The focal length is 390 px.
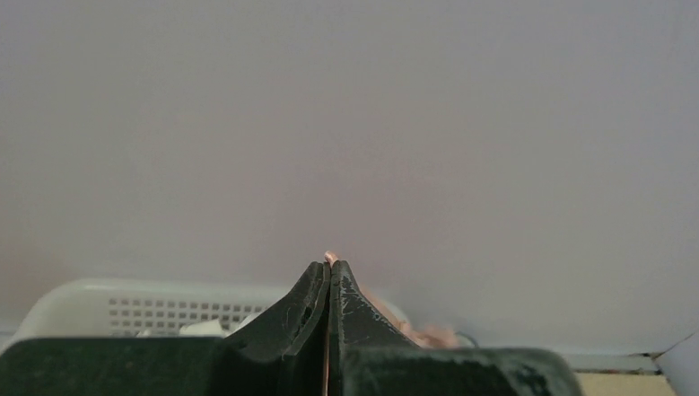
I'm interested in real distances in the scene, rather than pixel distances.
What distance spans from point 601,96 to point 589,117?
0.056 feet

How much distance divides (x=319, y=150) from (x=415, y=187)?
8.7 centimetres

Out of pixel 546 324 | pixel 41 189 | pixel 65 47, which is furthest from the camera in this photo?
pixel 546 324

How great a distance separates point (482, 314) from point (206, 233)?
333 mm

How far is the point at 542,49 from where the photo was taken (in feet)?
0.811

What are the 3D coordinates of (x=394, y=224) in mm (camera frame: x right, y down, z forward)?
(40, 24, 347)

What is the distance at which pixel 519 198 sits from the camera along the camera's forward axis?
0.336 metres

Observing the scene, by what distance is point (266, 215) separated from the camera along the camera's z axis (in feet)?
1.070

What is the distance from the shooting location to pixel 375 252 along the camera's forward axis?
1.212 feet

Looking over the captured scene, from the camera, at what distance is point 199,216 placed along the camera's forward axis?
1.054 feet

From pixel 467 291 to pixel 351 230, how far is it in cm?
17.2

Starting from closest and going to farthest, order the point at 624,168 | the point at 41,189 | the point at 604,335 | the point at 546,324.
the point at 41,189, the point at 624,168, the point at 546,324, the point at 604,335

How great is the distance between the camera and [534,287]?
436 mm

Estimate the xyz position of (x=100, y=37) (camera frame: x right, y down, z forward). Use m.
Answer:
(-0.143, -0.092, 0.222)

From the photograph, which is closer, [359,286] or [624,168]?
[624,168]

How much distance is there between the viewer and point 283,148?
0.283 m

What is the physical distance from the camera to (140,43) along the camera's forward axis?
0.226 m

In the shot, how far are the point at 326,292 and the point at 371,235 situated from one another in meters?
0.248

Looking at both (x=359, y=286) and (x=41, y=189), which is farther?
(x=359, y=286)

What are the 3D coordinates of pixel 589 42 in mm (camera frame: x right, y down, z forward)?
(153, -99, 246)

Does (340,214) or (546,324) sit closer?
(340,214)

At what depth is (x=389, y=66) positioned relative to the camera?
0.809 ft

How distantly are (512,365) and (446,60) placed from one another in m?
0.243
